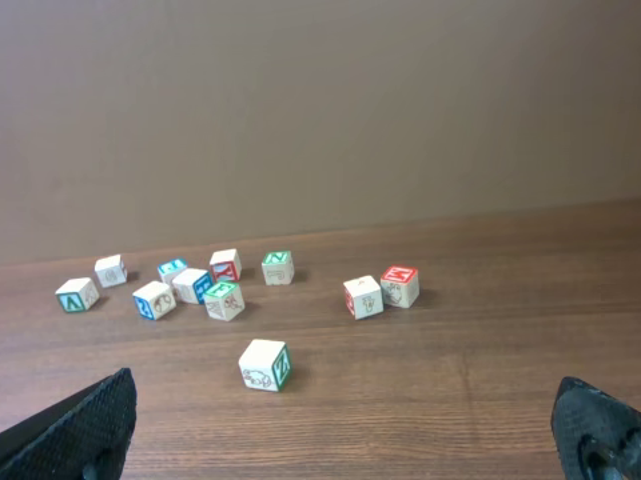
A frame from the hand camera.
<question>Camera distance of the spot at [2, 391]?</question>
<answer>Roughly 42.3 centimeters.</answer>
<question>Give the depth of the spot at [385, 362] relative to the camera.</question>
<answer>Roughly 37.0 centimeters.</answer>
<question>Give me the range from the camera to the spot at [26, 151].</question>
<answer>Roughly 63.0 centimeters.</answer>
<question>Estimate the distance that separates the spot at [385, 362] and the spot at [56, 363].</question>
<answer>Roughly 33.1 centimeters.</answer>
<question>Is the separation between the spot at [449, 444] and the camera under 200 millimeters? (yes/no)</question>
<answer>No.</answer>
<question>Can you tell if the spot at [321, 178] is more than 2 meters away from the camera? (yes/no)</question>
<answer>No.</answer>
